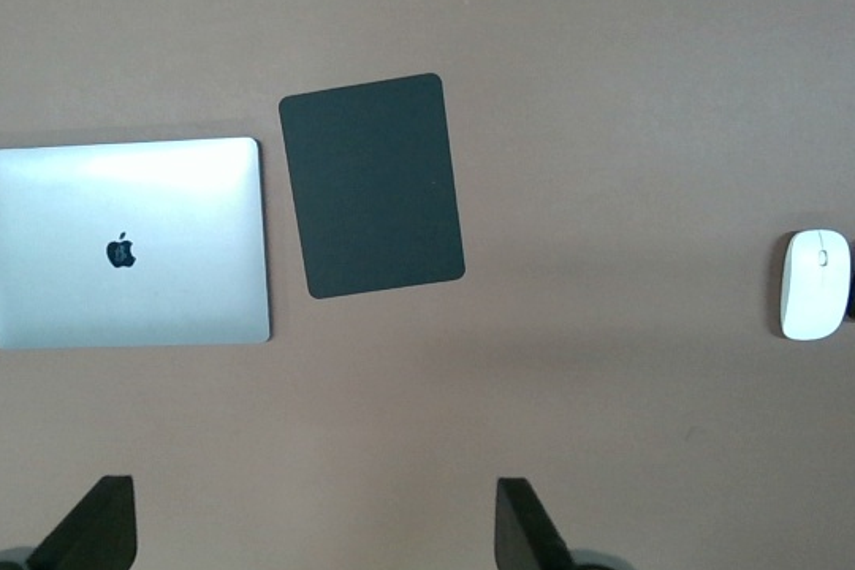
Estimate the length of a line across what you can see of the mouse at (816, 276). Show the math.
Physical size ≈ 11.0 cm
Endpoints: (816, 230), (816, 338)
Size in the image = 338 - 230 = 108 px
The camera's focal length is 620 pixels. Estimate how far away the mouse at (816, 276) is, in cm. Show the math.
Depth = focal length · physical size / size in the image = 620 · 11.0 / 108 = 63.1 cm
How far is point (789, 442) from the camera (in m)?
0.65
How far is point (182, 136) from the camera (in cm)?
62.1
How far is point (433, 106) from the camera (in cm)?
60.6
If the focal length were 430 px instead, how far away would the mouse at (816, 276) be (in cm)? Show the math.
Depth = focal length · physical size / size in the image = 430 · 11.0 / 108 = 43.8 cm
